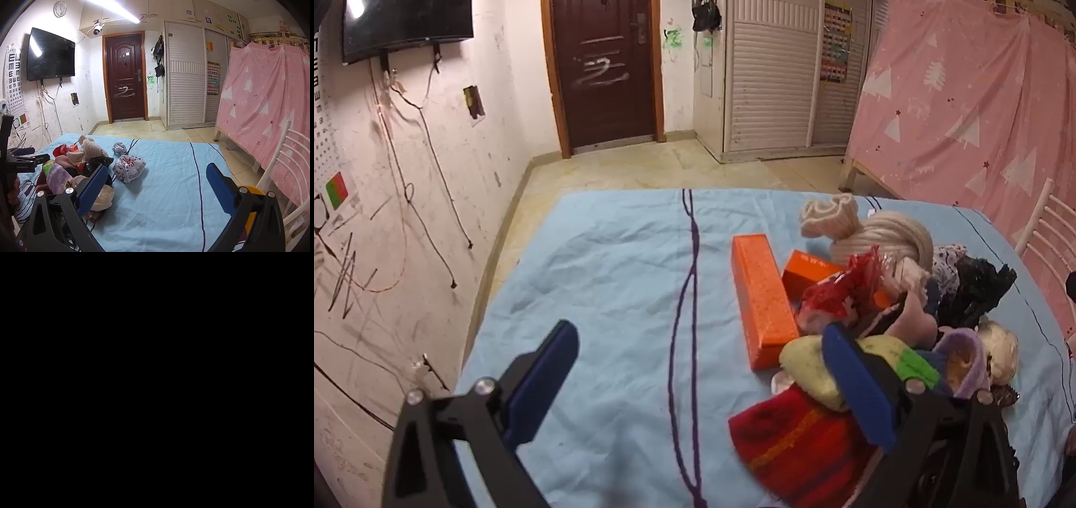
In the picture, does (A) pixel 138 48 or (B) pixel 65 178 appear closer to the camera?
(B) pixel 65 178

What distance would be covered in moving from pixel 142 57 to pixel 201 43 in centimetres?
119.8

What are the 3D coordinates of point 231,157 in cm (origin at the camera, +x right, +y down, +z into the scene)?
(100.4, 34.0, 133.0)

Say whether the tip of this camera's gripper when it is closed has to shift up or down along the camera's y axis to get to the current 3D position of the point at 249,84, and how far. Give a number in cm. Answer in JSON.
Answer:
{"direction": "up", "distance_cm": 59.7}

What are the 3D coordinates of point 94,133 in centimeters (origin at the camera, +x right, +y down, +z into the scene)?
(-122.4, 1.9, 214.9)

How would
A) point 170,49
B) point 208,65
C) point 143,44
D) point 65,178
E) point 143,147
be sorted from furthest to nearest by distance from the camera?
point 143,44 > point 208,65 > point 170,49 > point 143,147 > point 65,178

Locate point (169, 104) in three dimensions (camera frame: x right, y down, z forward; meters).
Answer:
(0.236, -0.476, 1.985)

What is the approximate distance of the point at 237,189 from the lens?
60 mm

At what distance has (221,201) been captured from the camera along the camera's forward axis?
0.068 metres

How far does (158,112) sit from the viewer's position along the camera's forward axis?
2.664m

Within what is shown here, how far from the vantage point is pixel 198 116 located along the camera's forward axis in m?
2.168

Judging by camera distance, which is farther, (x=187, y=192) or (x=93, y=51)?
(x=93, y=51)

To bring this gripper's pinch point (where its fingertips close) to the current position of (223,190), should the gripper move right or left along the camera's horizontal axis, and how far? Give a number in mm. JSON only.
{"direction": "right", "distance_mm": 49}

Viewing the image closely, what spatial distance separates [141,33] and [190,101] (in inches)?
69.16

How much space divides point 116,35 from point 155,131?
2181 mm

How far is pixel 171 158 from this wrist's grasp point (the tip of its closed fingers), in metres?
0.149

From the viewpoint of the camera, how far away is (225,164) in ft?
0.765

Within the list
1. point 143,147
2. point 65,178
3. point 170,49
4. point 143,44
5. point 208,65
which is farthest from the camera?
point 143,44

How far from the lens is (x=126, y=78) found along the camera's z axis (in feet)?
7.486

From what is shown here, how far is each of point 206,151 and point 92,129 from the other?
2.351m

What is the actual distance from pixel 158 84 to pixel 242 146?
184.6cm

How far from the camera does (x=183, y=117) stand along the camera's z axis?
2.139 meters

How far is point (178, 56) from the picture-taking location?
1.648 meters

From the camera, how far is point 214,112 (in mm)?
2213

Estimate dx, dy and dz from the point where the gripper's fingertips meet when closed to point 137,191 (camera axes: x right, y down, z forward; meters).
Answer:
(-0.034, 0.066, 0.059)

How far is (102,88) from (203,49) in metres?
2.141
